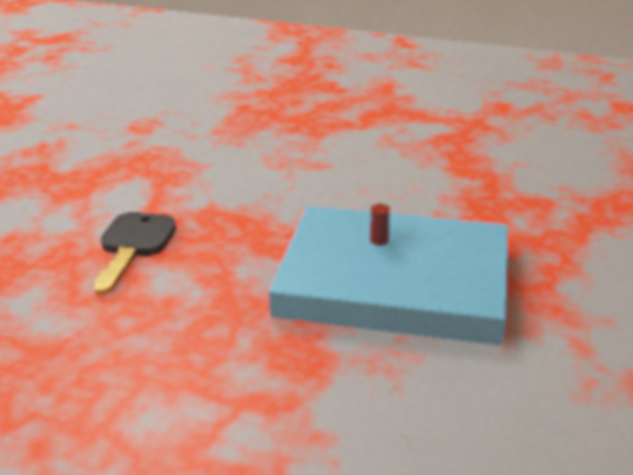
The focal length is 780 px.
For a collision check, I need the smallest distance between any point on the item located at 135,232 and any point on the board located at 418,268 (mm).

51 mm

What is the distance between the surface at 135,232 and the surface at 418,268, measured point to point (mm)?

112 mm

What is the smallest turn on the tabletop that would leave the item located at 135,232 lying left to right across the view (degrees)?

80°

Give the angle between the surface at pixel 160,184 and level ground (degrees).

0°

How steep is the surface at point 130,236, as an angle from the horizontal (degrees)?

1°

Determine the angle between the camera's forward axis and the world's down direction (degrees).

57°

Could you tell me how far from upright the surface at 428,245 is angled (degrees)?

90°

